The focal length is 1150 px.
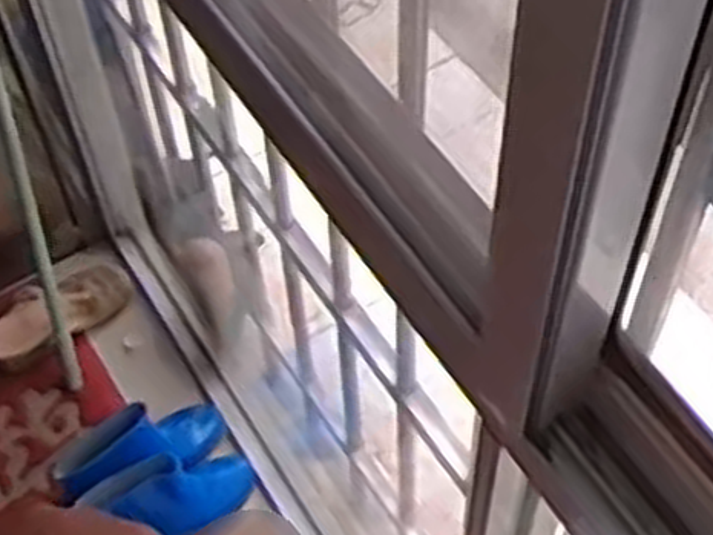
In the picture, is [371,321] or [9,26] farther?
[9,26]

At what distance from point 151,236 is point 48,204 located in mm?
167

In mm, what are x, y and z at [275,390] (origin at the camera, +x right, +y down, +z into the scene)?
(-113, 170, 1598)

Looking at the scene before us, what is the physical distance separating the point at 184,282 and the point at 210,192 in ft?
0.496

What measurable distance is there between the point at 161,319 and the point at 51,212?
0.798 ft

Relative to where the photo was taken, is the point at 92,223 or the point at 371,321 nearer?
the point at 371,321

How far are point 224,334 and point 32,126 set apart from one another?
1.344ft

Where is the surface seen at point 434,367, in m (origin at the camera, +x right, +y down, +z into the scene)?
(0.074, 0.094, 1.086)

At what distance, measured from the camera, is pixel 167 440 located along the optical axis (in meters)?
1.489

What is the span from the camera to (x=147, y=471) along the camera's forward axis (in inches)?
57.10

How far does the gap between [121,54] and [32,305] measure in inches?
16.81

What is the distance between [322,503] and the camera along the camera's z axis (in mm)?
1563

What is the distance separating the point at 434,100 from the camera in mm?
762

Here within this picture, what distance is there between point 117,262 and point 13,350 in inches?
8.54

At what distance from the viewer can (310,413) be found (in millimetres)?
1571

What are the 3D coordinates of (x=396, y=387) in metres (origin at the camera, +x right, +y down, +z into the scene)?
(0.038, 0.115, 1.108)

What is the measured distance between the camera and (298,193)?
1.178 metres

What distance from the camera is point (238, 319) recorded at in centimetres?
161.5

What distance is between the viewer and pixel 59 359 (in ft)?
5.368

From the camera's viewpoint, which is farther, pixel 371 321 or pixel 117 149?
pixel 117 149

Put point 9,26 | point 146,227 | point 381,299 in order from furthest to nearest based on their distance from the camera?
point 146,227 > point 9,26 > point 381,299

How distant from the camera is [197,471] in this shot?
4.992ft

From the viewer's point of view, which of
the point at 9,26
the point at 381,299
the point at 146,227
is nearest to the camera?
the point at 381,299
